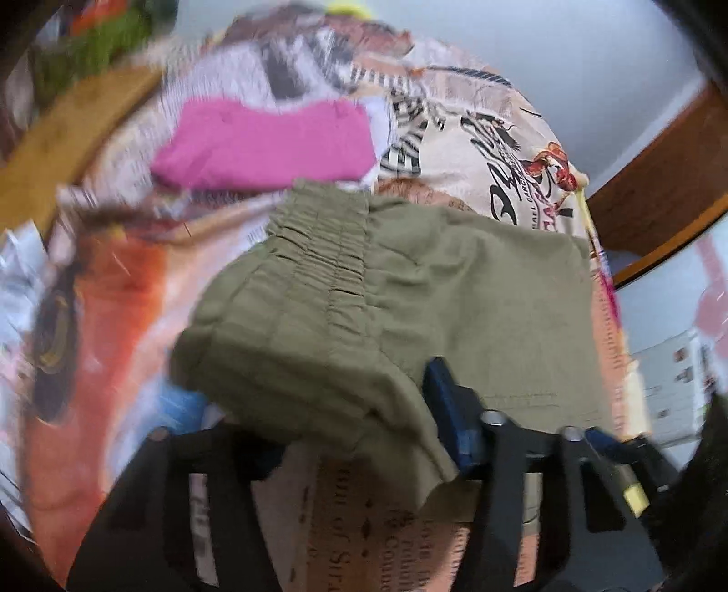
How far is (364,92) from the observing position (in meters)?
0.355

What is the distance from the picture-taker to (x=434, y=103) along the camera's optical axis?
0.344 m

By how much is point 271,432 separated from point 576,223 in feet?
1.507

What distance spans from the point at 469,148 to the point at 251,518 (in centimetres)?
36.1

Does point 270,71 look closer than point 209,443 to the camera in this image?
No

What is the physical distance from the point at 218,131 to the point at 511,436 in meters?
0.369

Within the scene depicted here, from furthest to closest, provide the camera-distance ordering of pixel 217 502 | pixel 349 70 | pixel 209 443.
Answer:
pixel 349 70
pixel 209 443
pixel 217 502

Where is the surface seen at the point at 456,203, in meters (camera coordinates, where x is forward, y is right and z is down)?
(0.252, 0.088, -0.088)

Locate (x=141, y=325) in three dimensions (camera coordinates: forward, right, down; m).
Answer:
(0.158, -0.167, 0.024)

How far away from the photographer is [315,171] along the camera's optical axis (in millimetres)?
254

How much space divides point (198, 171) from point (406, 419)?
0.284 metres

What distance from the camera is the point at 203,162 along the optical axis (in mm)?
230

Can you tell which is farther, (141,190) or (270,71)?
(270,71)

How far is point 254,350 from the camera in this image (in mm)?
72

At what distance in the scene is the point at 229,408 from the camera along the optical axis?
0.233ft

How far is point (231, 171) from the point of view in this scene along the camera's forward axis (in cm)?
23.7

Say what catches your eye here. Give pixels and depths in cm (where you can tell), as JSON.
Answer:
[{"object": "bright pink garment", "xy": [269, 150], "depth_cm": 26.3}, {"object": "gathered elastic waistband", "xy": [317, 254]}]

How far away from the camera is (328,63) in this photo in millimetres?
380
